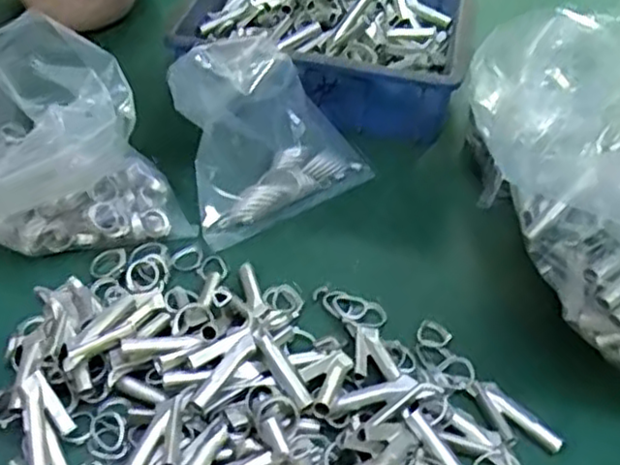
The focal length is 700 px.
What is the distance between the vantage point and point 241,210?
0.503 meters

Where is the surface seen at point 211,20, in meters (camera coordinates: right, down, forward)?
(-0.084, -0.181, 0.598)

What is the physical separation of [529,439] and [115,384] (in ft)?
0.780

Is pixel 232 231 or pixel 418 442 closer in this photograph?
pixel 418 442

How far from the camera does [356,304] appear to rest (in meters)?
0.460

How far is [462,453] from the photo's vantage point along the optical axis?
0.386 m

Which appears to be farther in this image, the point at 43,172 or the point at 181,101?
the point at 181,101

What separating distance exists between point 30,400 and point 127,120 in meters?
0.189

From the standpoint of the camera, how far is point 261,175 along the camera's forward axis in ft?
1.729

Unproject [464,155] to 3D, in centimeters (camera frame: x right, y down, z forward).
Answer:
(12.4, -6.2, 57.1)

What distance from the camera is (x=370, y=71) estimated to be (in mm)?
549

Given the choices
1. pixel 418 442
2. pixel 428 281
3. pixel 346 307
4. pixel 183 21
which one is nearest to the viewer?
pixel 418 442

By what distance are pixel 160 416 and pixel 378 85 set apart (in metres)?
0.309

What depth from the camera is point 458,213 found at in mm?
534

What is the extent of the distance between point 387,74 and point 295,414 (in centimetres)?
28.6

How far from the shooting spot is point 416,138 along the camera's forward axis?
568 mm

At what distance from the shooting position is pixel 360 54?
0.552 metres

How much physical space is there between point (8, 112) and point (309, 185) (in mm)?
228

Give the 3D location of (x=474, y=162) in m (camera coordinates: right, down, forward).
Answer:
(0.130, -0.056, 0.563)

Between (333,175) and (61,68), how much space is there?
0.709 feet

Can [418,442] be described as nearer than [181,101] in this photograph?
Yes

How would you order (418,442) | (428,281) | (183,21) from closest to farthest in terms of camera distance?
(418,442), (428,281), (183,21)

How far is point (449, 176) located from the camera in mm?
555
